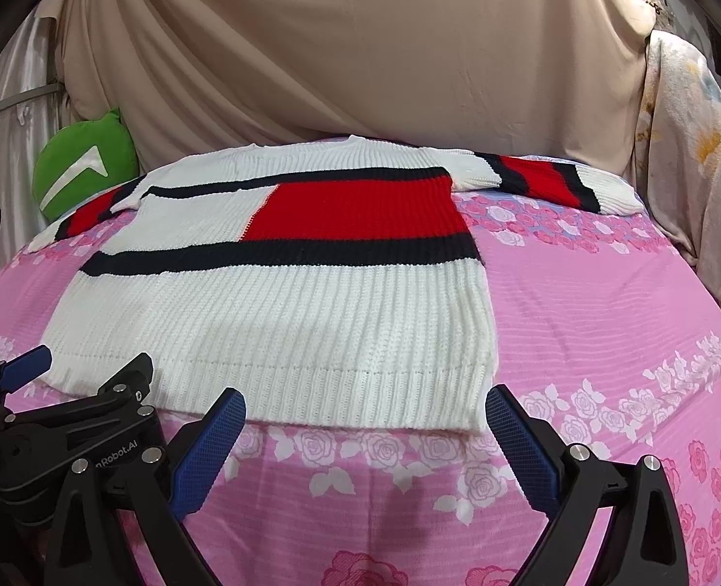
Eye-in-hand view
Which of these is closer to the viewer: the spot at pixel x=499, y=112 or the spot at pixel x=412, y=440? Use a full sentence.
From the camera's viewpoint, the closer of the spot at pixel x=499, y=112 and the spot at pixel x=412, y=440 is the spot at pixel x=412, y=440.

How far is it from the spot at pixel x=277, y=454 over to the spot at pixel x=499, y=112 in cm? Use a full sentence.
As the crow flies, the spot at pixel x=277, y=454 to the spot at pixel x=499, y=112 is 66.4 centimeters.

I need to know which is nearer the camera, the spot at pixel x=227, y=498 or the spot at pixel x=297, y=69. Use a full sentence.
Of the two, the spot at pixel x=227, y=498 and the spot at pixel x=297, y=69, the one nearest the camera is the spot at pixel x=227, y=498.

